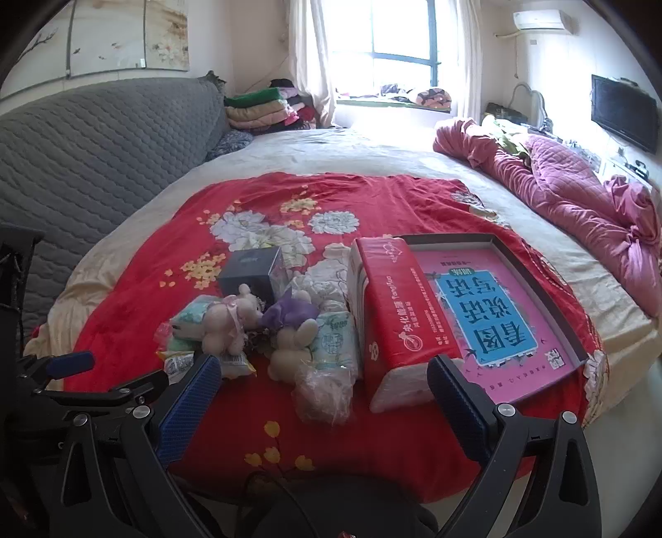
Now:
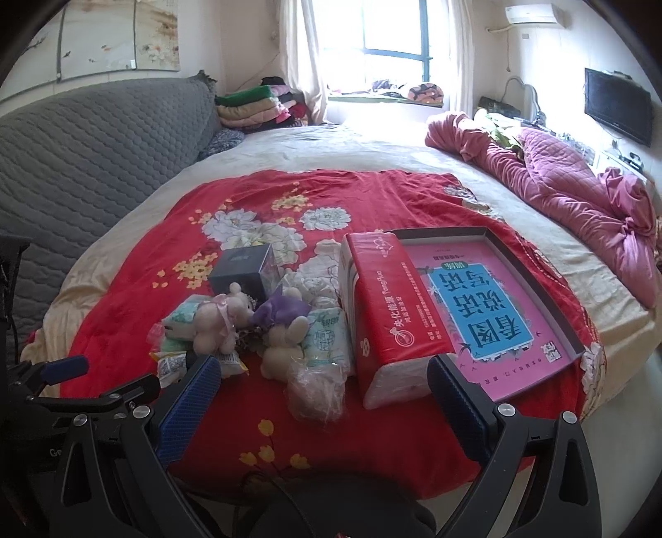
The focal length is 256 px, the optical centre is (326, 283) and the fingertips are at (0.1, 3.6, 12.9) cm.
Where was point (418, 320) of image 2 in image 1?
[426, 325]
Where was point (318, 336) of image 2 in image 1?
[327, 339]
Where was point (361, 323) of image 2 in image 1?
[370, 328]
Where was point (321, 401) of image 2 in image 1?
[329, 404]
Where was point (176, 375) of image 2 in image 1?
[183, 375]
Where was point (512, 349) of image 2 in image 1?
[516, 355]
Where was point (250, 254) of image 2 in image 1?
[259, 256]
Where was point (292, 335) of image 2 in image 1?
[301, 337]
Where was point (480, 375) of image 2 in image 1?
[485, 381]
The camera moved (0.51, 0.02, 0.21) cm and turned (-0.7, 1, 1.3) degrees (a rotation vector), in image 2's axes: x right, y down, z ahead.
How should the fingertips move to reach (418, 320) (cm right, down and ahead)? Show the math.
Same point in image 1: (426, 325)
Lens distortion: small
With the camera's turn undone = (426, 325) rotated by (0.7, -1, -1.3) degrees = (422, 319)
Parallax in x = 422 − 418 = 4 px, too small to triangulate
Depth ≈ 20.5 cm
Right of the camera ≈ 7.8 cm
Down from the camera ≈ 3.1 cm
Offset = (right, down, depth) − fingertips = (7.8, 3.1, 20.5) − (0.1, 3.6, 12.9) = (7.7, -0.5, 7.6) cm
Would closing now pinch that exact spot? no
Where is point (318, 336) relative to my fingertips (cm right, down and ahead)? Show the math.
Same point in image 1: (327, 339)
Lens distortion: small
With the camera's turn undone = (327, 339) rotated by (0.7, -1, -1.3) degrees = (324, 336)
Parallax in x = 324 − 318 = 6 px, too small to triangulate
Depth ≈ 26.0 cm
Right of the camera = (x − centre x) × depth / focal length = (318 − 326) × 26.0 / 256 = -0.8 cm
Down from the camera = (y − centre y) × depth / focal length = (336 − 283) × 26.0 / 256 = 5.4 cm
Offset = (right, down, depth) − fingertips = (-0.8, 5.4, 26.0) − (0.1, 3.6, 12.9) = (-0.9, 1.8, 13.1) cm
Would closing now pinch that exact spot? no
